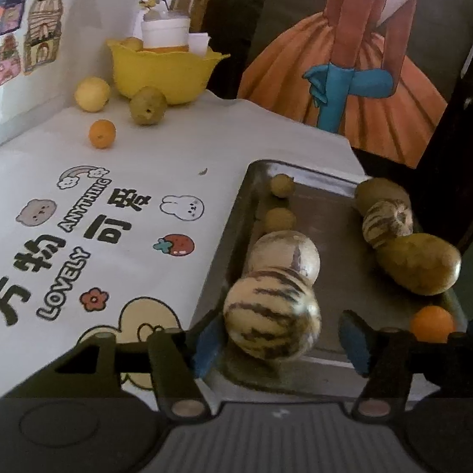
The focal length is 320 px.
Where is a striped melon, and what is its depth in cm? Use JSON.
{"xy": [272, 318], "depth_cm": 13.1}
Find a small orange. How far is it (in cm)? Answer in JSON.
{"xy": [101, 133], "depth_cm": 30.0}
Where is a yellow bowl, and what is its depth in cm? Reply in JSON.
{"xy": [179, 75], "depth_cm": 42.8}
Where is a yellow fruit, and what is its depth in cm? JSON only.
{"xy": [91, 94], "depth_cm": 36.7}
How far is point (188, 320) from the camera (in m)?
0.18
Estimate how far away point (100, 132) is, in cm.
29.9
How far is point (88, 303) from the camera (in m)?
0.16
